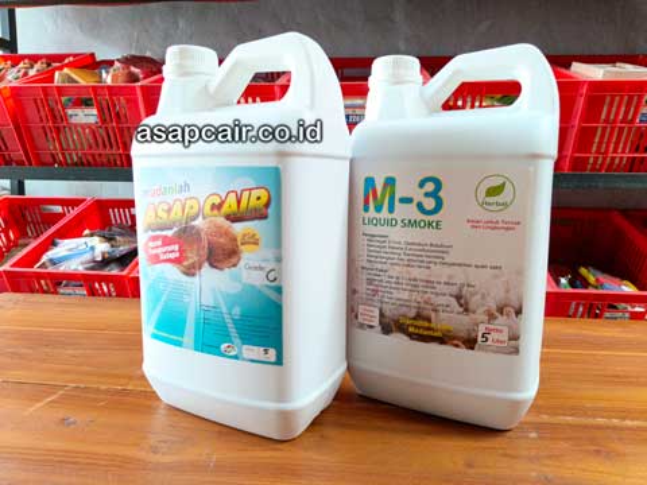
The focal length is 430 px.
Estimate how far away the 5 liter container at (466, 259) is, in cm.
41.8
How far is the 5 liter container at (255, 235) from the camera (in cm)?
39.7
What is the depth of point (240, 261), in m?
0.333
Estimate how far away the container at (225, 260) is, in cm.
39.7
